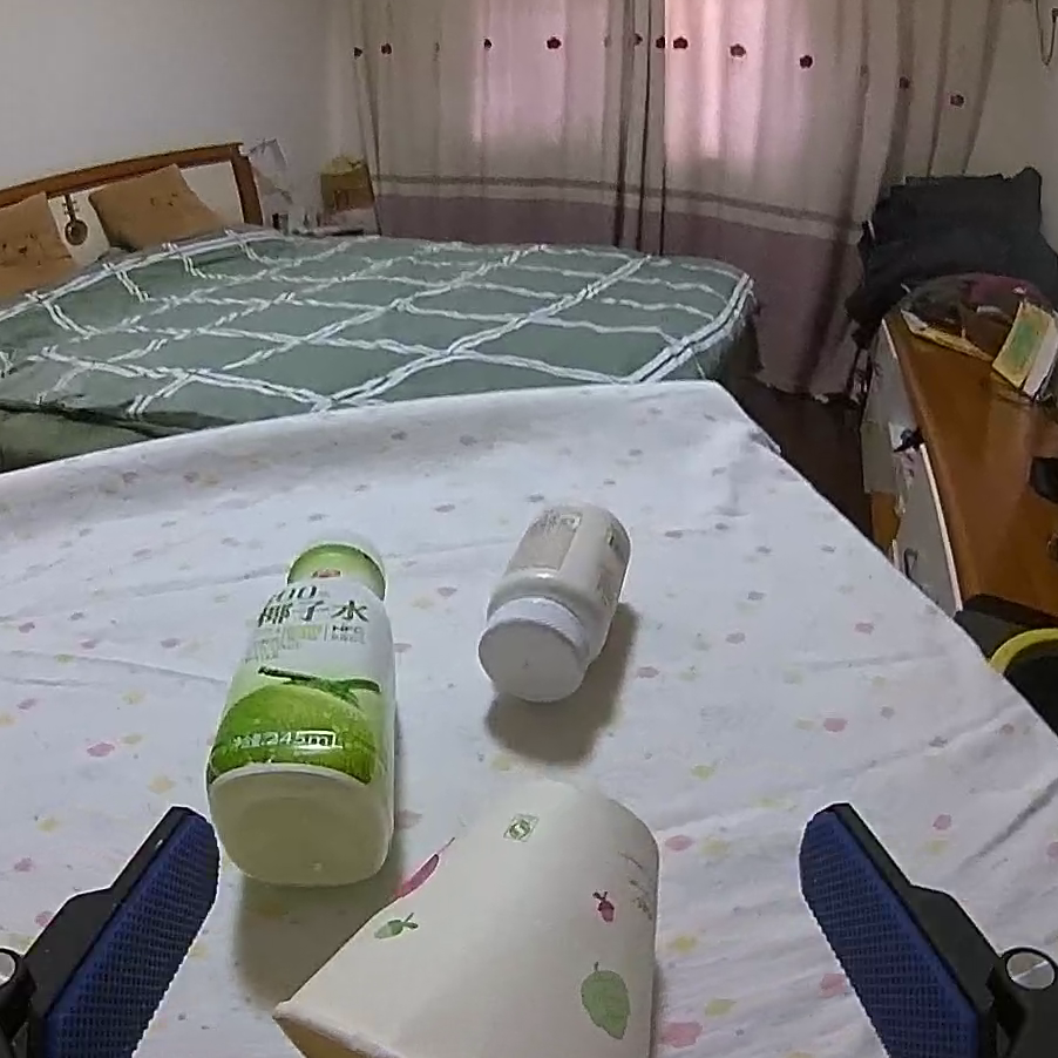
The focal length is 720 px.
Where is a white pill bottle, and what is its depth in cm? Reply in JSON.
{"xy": [556, 609], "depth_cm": 26.3}
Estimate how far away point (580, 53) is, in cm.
234.8
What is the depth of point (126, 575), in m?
0.343
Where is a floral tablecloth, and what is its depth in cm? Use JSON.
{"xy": [39, 669], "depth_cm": 28.5}
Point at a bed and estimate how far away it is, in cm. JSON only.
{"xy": [332, 314], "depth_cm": 149.8}
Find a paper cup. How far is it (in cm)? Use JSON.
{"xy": [507, 971], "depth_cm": 13.6}
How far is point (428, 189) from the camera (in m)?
2.932
